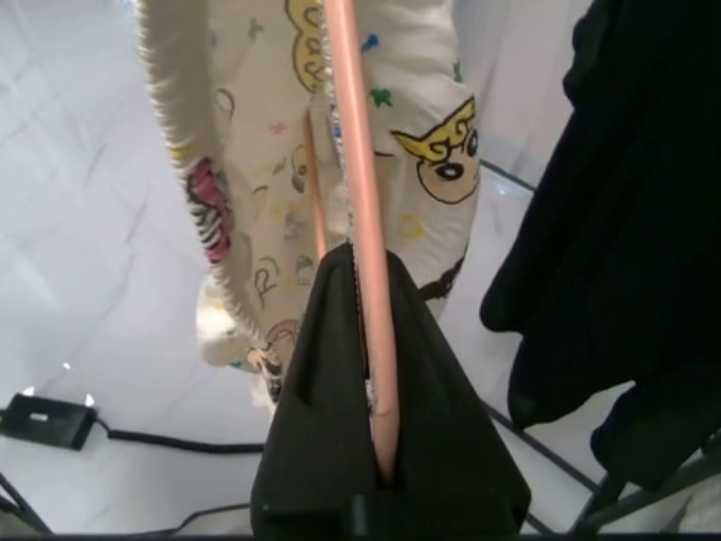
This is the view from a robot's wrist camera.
estimated depth of the spot at pixel (101,42) (meters) ... 2.097
the spot at pixel (544,307) depth value (meters) ... 0.687
the spot at pixel (36,322) z-depth (meters) ... 1.269
more distant: the spot at pixel (556,469) or the spot at pixel (476,275) ... spot at pixel (476,275)
the spot at pixel (238,471) / the spot at pixel (101,42) distance (meters) ... 2.018
the spot at pixel (36,322)–the spot at pixel (476,275) distance (meters) ... 1.236
the spot at pixel (29,367) z-depth (meters) ... 1.193
